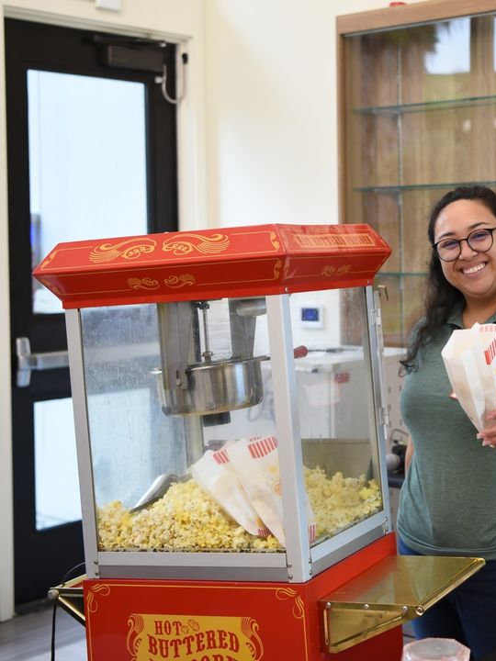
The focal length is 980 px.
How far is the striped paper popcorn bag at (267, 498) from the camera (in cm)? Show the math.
Edge pixels: (253, 438), (311, 541)
Actual size ≈ 17.9 cm
Size in pixels = √((311 - 253)² + (541 - 438)²) = 118 px
Distance = focal length × actual size / size in pixels = 980 × 17.9 / 118 = 148.7 cm
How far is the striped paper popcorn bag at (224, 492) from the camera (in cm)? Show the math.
Edge pixels: (207, 449), (254, 536)
Actual size ≈ 15.1 cm
Size in pixels = √((254 - 207)² + (536 - 449)²) = 99 px
Distance = focal length × actual size / size in pixels = 980 × 15.1 / 99 = 149.5 cm
